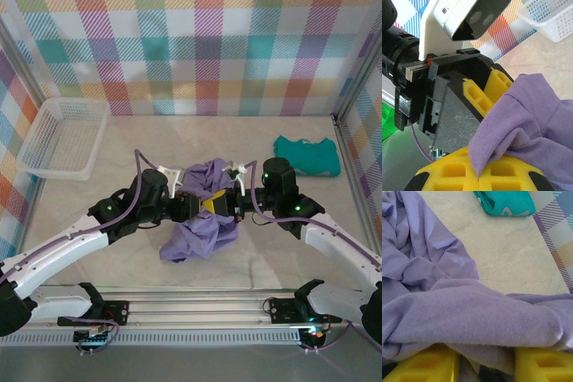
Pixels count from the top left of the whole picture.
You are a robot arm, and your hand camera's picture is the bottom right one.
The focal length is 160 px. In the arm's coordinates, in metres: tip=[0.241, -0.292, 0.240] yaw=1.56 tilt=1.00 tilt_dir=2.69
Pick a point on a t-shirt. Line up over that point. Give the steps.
T-shirt: at (471, 318)
Spot straight below the gripper: (486, 346)
Gap right in the picture ≈ -0.027 m
Gap up in the picture ≈ 0.008 m
Picture right, in the arm's axes = (cos(yaw), sin(yaw)) = (cos(1.56), sin(1.56)) = (0.011, 1.000)
Picture up, in the arm's axes = (-sin(yaw), cos(yaw)) = (-1.000, 0.011)
Move = gap right × picture right + gap up × picture up = -0.027 × (0.011, 1.000) + 0.008 × (-1.000, 0.011) = (-0.008, -0.027) m
Goal = tip + move = (0.241, -0.292) + (-0.008, -0.027) = (0.233, -0.319) m
Length of the move = √((-0.008)² + (-0.027)²) = 0.028 m
Already lined up (within 0.02 m)? 0.028 ≥ 0.02, so no
